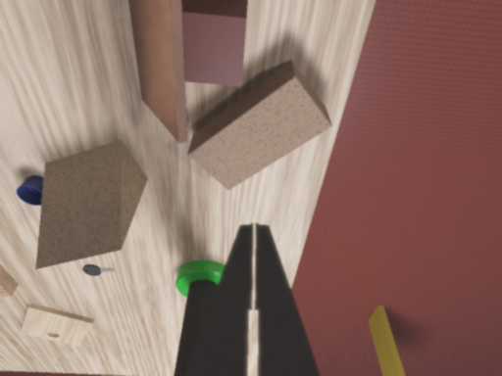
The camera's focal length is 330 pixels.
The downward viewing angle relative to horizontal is 49 deg.
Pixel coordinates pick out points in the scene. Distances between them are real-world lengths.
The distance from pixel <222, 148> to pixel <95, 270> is 33.3 cm.
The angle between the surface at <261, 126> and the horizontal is 0 deg.
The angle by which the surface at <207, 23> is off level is 0 deg.
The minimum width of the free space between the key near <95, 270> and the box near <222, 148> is 27.3 cm.
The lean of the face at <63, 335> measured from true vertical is 88 deg.
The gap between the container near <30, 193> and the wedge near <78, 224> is 1.3 cm.
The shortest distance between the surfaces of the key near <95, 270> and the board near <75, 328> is 14.6 cm.
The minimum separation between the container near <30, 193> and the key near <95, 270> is 14.6 cm.
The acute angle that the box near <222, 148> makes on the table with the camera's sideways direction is 39 deg.
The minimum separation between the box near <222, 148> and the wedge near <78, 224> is 7.6 cm.
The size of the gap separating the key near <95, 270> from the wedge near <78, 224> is 14.2 cm.
